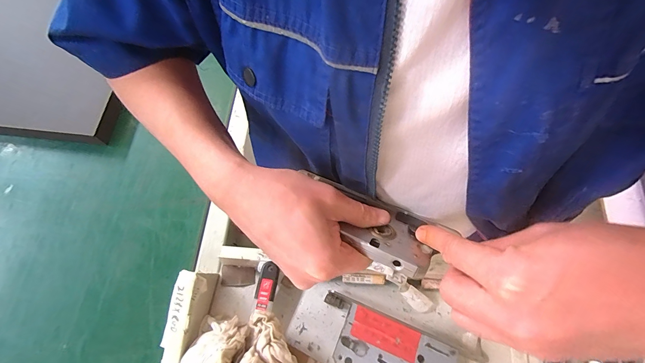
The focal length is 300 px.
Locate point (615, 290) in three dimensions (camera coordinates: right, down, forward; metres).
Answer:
(0.144, 0.053, 0.147)

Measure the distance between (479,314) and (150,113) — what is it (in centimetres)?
28.6

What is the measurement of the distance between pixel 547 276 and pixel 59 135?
962 millimetres

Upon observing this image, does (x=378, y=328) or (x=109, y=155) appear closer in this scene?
(x=378, y=328)

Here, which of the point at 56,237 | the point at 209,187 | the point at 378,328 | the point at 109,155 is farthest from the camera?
the point at 109,155

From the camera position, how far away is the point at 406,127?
0.21 m

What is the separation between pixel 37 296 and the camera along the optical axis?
577 millimetres

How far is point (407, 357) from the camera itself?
0.37 metres

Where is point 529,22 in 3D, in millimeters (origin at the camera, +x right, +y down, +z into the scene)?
(102, -78, 147)

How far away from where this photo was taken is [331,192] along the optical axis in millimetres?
233

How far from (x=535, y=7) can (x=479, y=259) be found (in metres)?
0.14

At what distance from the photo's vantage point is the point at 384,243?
0.802ft

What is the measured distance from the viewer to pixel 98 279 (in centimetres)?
58.8

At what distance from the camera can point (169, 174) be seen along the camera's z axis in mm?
670

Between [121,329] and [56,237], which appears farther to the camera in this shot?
[56,237]

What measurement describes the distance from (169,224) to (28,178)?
1.191ft

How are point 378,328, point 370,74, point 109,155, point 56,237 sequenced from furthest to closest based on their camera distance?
point 109,155 → point 56,237 → point 378,328 → point 370,74

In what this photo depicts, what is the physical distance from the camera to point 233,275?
0.43 metres

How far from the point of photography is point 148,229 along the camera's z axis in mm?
625

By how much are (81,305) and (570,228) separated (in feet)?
2.48

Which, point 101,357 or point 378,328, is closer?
point 378,328

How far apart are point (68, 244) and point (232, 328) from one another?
0.49 m

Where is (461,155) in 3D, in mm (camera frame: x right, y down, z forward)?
(106, -20, 228)
